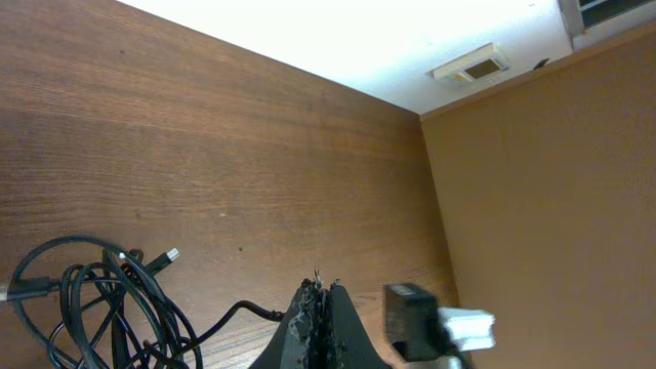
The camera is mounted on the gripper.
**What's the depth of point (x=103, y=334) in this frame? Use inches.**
~11.5 in.

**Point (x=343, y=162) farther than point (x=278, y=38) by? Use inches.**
~5.0 in.

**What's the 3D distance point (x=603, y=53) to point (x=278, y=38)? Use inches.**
~28.3 in.

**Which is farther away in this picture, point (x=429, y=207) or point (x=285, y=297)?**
Point (x=429, y=207).

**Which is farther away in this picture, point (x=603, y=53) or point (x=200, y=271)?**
Point (x=603, y=53).

